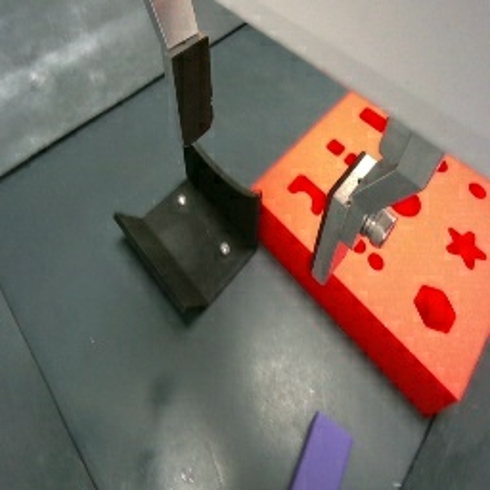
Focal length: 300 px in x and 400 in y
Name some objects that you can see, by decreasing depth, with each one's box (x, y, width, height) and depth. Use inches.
- black metal bracket: [115, 145, 145, 167], 13.6 in
- red shape sorter box: [255, 94, 235, 321], 10.9 in
- purple block: [291, 412, 61, 78], 9.4 in

